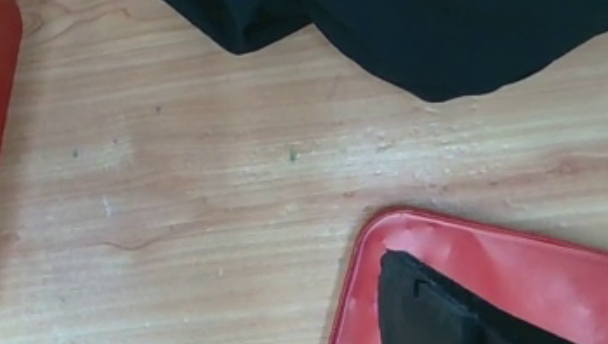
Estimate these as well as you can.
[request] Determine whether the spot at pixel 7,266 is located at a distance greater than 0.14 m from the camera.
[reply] Yes.
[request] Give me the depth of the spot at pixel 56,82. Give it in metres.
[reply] 0.346 m.
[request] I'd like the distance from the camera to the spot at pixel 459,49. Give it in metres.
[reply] 0.302 m.
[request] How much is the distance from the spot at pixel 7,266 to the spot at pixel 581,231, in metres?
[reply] 0.270 m.
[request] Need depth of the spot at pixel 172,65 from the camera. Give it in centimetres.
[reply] 34.7 cm.
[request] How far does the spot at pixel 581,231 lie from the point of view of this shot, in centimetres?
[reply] 35.9 cm.
